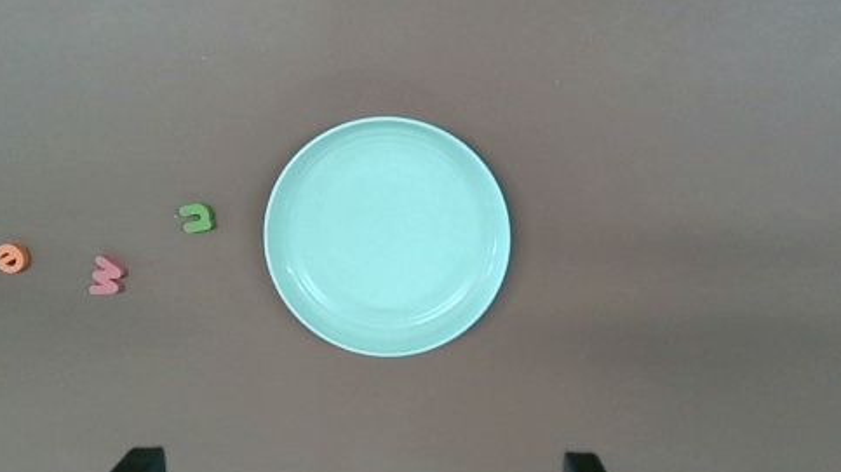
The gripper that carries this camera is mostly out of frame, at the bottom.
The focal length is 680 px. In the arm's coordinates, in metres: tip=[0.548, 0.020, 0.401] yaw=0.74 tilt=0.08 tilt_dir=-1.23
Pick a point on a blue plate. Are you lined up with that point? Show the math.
Blue plate: at (385, 220)
Going straight down, the gripper lands at: (412, 203)
Error right in the picture ~ -0.022 m
Error up in the picture ~ -0.014 m
Picture right, in the arm's axes = (cos(yaw), sin(yaw)) = (cos(0.74), sin(0.74)) = (0.738, 0.674)
Picture up, in the arm's axes = (-sin(yaw), cos(yaw)) = (-0.674, 0.738)
Move = error right * picture right + error up * picture up = -0.022 * (0.738, 0.674) + (-0.014) * (-0.674, 0.738) = (-0.007, -0.025) m
Goal = tip + move = (0.548, 0.020) + (-0.007, -0.025) = (0.541, -0.005) m
Distance to move = sqrt((-0.007)**2 + (-0.025)**2) = 0.026 m
Lined up (within 0.02 m)? 0.026 >= 0.02, so no
